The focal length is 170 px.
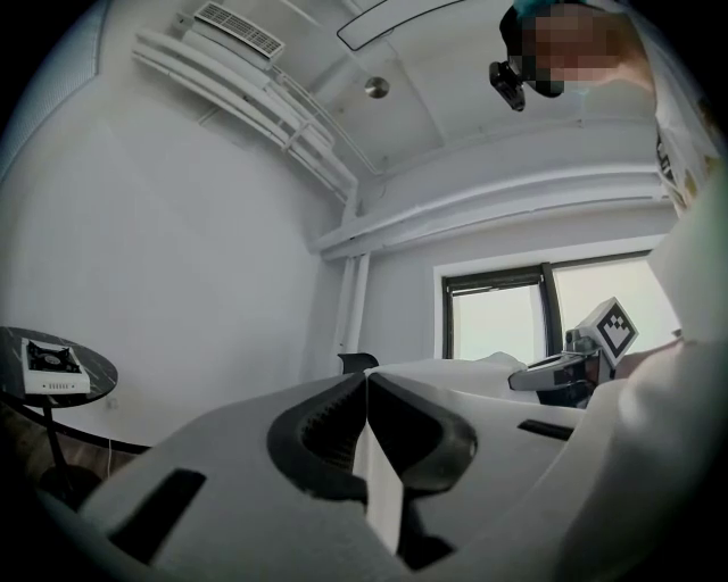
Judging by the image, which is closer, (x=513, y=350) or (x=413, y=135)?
(x=513, y=350)

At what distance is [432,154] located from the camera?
5.547 ft

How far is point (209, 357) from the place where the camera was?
0.959 meters

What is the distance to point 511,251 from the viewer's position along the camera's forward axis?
3.666 feet

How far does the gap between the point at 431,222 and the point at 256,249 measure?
148.8cm

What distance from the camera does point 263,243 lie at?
4.662 ft

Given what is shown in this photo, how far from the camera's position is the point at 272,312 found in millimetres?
1431

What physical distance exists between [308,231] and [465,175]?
180.6cm

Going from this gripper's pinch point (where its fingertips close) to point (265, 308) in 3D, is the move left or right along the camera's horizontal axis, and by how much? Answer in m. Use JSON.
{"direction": "left", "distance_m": 0.873}

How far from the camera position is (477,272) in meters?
1.435

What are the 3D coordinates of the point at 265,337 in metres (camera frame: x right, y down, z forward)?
(-0.857, 0.415, 1.345)

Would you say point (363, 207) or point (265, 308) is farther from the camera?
point (363, 207)

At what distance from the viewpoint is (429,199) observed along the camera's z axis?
1020 mm

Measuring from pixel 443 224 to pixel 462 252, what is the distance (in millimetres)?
354

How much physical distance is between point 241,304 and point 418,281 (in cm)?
151.9

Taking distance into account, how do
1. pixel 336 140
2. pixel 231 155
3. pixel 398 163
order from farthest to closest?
pixel 398 163
pixel 336 140
pixel 231 155

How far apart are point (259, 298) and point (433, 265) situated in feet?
5.116

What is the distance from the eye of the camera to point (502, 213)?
96.0 cm

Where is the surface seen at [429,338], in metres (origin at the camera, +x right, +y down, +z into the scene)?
(0.515, 0.387, 1.282)

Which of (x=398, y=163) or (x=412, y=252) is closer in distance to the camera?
(x=412, y=252)

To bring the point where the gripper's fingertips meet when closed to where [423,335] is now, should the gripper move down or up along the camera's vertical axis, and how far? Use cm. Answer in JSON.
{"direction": "down", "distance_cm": 32.1}

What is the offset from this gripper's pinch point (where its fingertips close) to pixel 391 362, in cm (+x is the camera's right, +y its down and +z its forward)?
(22.6, 56.3, 126.8)

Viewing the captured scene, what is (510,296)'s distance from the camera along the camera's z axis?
1.267 meters

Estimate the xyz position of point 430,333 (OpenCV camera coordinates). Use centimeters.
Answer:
(52.6, 35.2, 128.9)

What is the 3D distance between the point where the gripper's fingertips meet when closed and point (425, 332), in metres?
1.330

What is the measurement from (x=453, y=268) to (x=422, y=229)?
19.14 inches

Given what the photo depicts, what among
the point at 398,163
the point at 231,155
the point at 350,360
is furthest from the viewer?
the point at 398,163
